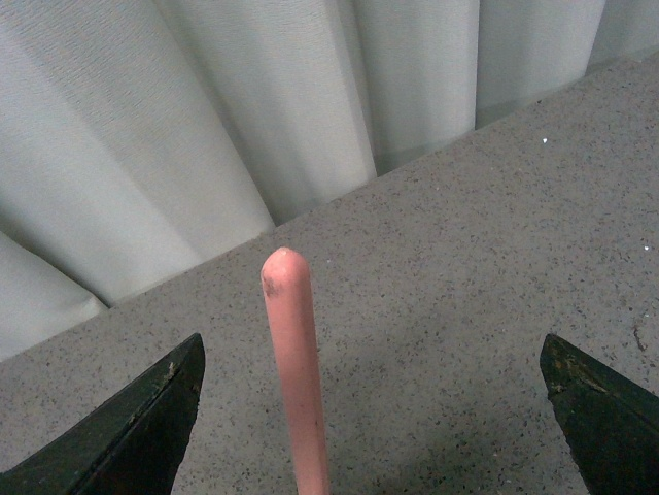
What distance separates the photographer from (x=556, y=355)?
94 millimetres

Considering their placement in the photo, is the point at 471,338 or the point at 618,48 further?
the point at 618,48

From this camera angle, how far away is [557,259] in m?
0.29

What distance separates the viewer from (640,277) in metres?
0.27

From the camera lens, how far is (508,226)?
31.5 centimetres

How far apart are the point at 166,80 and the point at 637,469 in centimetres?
28.4

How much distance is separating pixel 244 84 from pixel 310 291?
27.8 cm

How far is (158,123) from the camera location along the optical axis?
26.6 centimetres

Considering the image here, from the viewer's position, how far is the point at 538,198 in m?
0.32

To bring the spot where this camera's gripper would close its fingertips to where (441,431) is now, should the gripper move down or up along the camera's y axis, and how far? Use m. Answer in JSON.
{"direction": "down", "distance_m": 0.084}

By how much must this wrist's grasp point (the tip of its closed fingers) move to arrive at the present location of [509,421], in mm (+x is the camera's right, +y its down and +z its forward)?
(97, 76, 138)

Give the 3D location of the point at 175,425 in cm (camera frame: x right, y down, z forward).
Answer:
(-3.2, 3.6, 8.4)

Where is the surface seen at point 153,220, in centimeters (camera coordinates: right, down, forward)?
(-13.7, -2.5, 31.9)

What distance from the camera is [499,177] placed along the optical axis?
345 mm

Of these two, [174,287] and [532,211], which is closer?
[532,211]

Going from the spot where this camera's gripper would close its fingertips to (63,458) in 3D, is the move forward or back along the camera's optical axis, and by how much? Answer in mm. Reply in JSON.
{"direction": "back", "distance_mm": 38}

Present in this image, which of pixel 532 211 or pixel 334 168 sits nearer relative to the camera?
pixel 532 211

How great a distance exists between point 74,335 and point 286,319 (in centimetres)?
35.8

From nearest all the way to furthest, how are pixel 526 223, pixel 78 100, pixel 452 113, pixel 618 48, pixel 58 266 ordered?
pixel 78 100, pixel 526 223, pixel 58 266, pixel 452 113, pixel 618 48

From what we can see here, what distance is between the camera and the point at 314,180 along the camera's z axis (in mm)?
388

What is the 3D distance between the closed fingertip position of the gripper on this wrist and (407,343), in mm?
189

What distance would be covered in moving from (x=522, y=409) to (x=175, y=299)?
27.3cm

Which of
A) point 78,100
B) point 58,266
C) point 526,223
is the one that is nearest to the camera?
point 78,100

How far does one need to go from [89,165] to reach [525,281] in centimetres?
30.8

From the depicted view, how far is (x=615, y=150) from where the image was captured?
1.095ft

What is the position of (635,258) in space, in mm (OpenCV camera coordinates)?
(208, 4, 276)

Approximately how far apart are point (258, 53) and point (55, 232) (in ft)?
0.68
